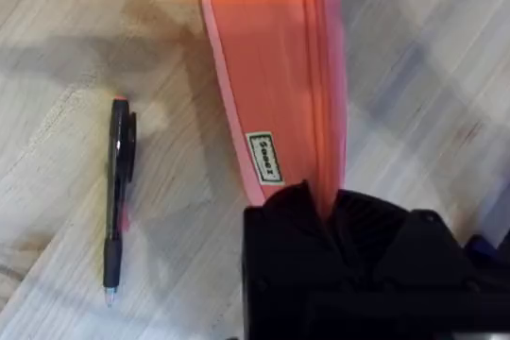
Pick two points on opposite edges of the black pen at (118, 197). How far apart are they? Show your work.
Real span ≈ 13.3 cm
Opposite edges: (114, 293), (124, 99)
Apparent span = sqrt((124 - 114)^2 + (293 - 99)^2) = 194 px
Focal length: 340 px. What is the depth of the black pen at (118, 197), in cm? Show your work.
Depth = focal length * real span / apparent span = 340 * 13.3 / 194 = 23.3 cm
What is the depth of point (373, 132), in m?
0.29
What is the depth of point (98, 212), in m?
0.24
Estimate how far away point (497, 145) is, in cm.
33.2
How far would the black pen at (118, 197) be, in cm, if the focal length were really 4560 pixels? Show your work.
Depth = focal length * real span / apparent span = 4560 * 13.3 / 194 = 312.6 cm
